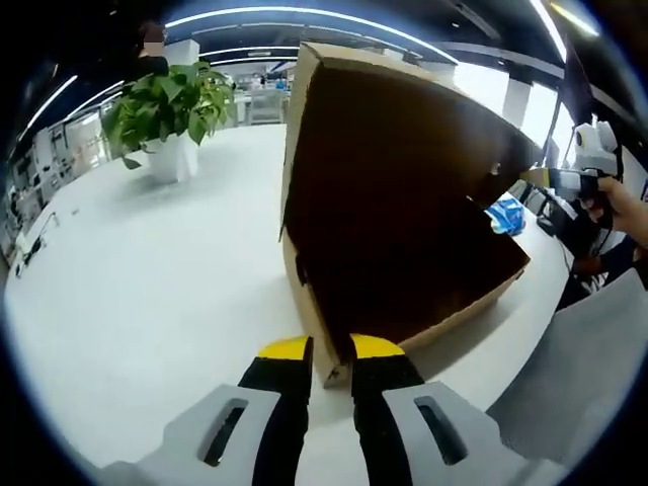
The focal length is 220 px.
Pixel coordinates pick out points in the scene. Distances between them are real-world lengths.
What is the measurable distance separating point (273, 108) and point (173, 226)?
293.0 centimetres

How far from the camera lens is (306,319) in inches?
7.01

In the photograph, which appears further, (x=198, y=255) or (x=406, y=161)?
(x=198, y=255)

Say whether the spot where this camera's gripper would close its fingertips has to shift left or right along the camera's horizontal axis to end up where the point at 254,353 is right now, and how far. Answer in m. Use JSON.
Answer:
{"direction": "left", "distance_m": 0.073}

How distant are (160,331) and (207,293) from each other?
80mm

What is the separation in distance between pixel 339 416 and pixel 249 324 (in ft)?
0.427

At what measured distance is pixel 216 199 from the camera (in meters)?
0.370

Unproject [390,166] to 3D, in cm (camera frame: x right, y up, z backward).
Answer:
(5.3, 6.8, -18.1)

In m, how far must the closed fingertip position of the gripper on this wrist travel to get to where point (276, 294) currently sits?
0.128

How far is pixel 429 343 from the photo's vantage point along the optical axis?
0.202 metres

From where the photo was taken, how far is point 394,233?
10.31 inches

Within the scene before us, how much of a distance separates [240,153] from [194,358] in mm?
587

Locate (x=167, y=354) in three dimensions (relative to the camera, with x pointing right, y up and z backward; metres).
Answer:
(-0.174, -0.120, -0.152)

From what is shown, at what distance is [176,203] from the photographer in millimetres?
352

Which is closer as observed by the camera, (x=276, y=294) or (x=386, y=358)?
(x=386, y=358)

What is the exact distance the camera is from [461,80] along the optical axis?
3392 mm

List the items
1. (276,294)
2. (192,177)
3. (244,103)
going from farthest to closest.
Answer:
(244,103) → (192,177) → (276,294)

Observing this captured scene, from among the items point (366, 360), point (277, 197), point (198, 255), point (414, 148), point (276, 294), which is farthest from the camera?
point (277, 197)

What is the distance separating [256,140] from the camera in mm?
690

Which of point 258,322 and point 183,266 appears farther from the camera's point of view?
point 183,266

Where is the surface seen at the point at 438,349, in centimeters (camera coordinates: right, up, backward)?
(12.1, -12.2, -19.7)

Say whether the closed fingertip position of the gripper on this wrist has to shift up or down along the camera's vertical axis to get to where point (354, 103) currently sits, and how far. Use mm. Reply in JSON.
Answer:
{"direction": "up", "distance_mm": 145}

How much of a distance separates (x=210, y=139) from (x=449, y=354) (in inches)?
39.38

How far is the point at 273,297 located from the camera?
23.3 centimetres

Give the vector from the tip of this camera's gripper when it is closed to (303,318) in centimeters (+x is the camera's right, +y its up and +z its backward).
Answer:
(-2.5, -2.4, -7.1)

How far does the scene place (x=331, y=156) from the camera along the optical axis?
0.155 metres

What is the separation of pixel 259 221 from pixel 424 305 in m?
0.275
